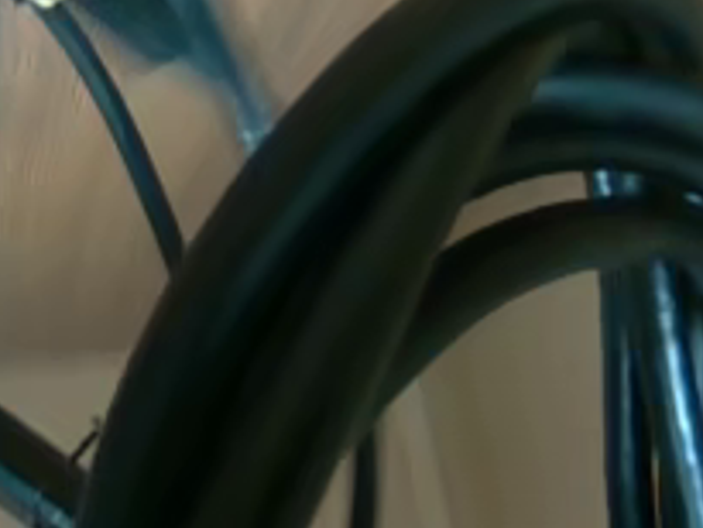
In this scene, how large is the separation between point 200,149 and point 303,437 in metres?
0.475

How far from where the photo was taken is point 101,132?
499mm

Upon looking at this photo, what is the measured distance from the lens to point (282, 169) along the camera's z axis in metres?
0.080

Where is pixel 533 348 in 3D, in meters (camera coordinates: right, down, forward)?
(0.131, 0.062, 0.885)

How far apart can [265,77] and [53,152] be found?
110 millimetres

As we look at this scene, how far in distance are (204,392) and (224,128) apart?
0.455 metres

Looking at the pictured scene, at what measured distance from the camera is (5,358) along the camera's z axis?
35.67 inches

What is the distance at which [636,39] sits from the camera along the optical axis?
0.107 meters

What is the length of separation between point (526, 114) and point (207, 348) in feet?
0.128

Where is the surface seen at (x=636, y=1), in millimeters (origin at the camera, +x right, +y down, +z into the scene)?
(25, -23, 104)

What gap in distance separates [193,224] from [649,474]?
538 millimetres

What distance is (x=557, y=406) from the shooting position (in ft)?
2.835

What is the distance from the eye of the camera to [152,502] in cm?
7.4

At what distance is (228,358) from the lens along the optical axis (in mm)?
77

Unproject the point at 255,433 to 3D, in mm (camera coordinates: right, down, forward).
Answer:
(-7, 11, 75)

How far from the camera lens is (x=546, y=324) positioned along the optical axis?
2.827 ft

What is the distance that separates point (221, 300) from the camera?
7.7 cm

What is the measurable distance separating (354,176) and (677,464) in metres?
0.065
